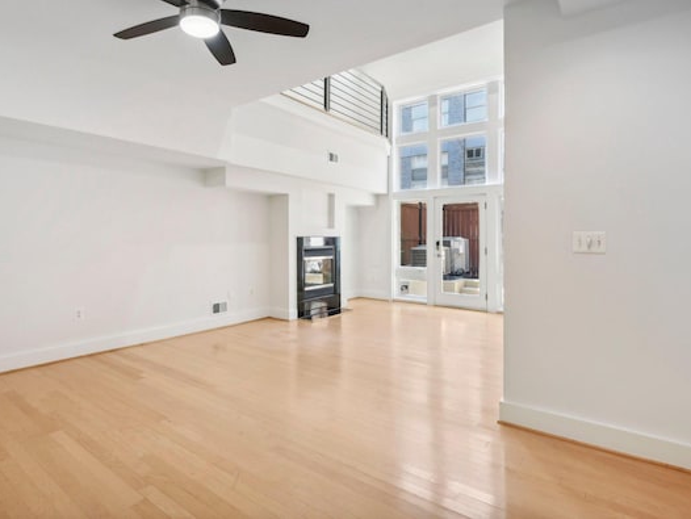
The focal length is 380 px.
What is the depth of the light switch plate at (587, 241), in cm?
231.1
